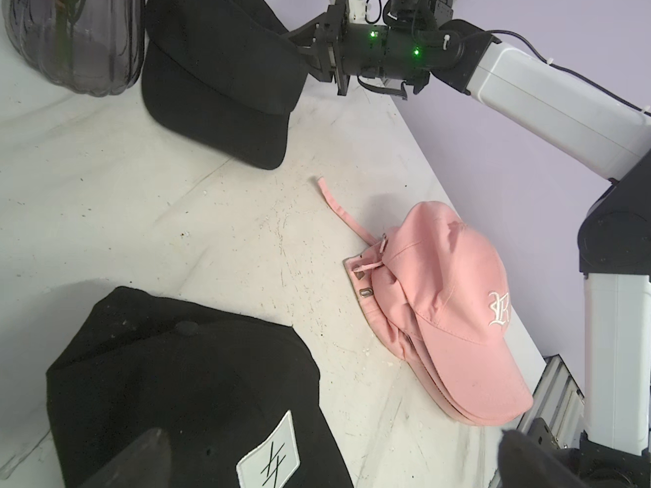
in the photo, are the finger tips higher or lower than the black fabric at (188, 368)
Lower.
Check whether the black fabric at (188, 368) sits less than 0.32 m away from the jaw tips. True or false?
True.
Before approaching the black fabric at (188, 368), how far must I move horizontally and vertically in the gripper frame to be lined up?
Left: 0.092 m / down: 0.060 m.
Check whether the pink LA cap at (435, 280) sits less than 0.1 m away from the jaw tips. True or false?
False.
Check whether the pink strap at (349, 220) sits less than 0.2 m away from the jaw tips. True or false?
False.
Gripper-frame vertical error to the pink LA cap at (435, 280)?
Down: 0.115 m.
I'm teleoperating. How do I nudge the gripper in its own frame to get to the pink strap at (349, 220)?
Right: 0.017 m / down: 0.081 m / forward: 0.391 m.
